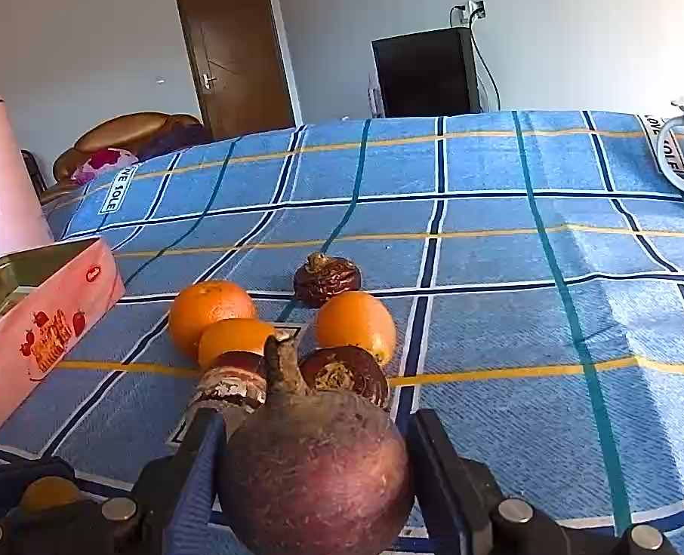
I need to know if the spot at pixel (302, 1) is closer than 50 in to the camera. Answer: Nope.
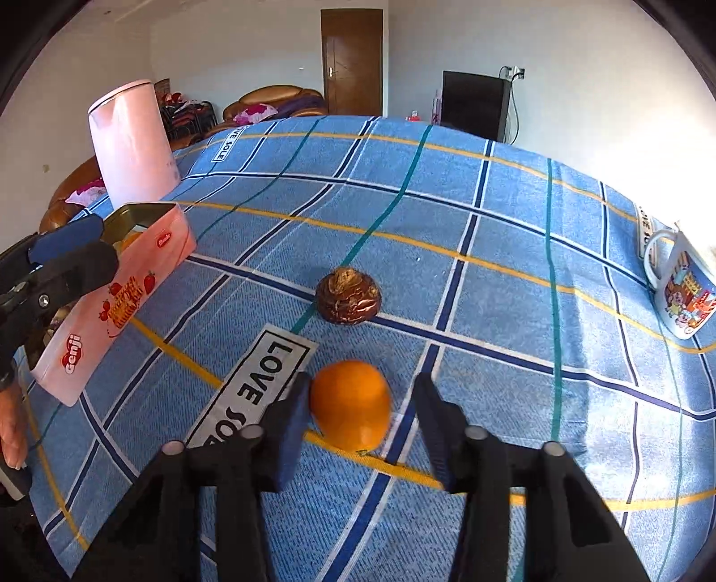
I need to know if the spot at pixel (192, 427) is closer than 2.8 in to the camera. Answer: Nope.
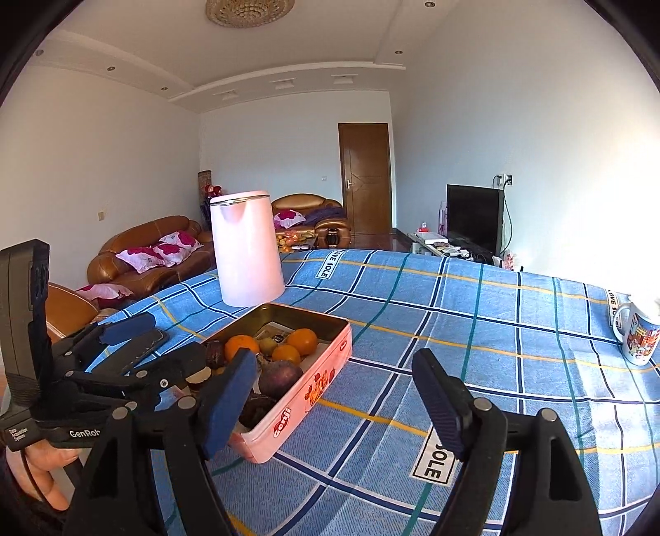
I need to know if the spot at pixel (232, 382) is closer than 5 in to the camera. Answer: Yep.
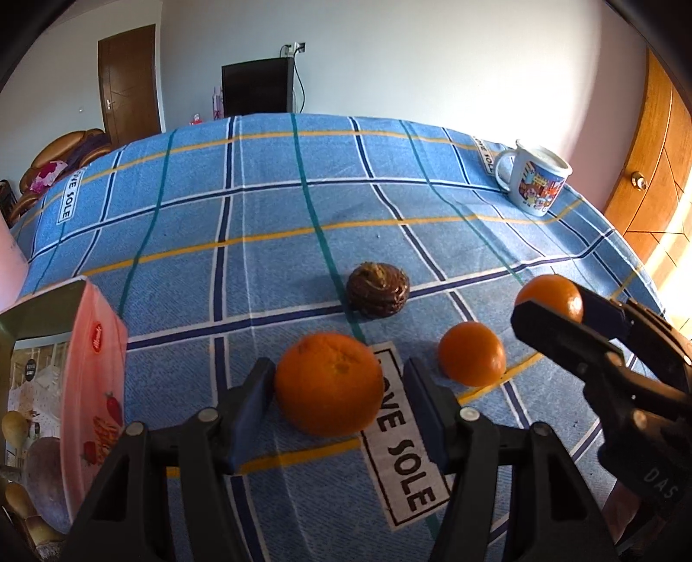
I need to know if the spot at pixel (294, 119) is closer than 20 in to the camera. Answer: Yep.
